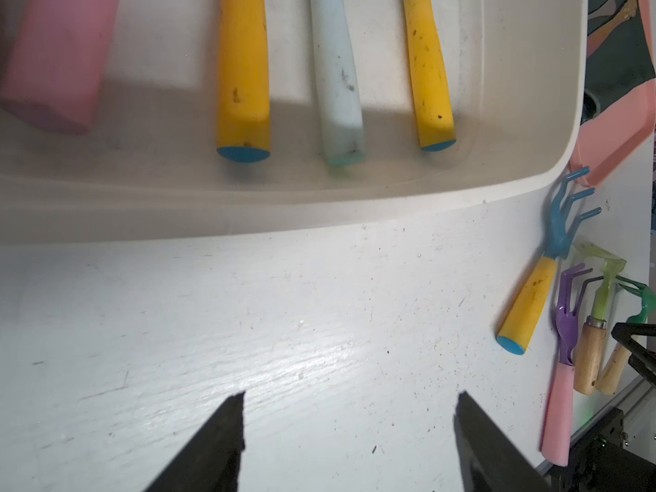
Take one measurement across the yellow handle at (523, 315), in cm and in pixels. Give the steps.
Real size ≈ 10.2 cm
Edges: (508, 350), (549, 257)
Size in pixels = √((549 − 508)² + (350 − 257)²) = 102 px
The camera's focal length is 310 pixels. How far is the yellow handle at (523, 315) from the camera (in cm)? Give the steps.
Distance from the camera = focal length × real size ÷ size in pixels = 310 × 10.2 ÷ 102 = 31.0 cm
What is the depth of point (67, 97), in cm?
11.3
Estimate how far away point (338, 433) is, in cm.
20.8
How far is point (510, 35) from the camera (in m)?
0.232
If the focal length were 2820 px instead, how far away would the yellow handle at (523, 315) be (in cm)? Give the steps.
Distance from the camera = focal length × real size ÷ size in pixels = 2820 × 10.2 ÷ 102 = 282.0 cm
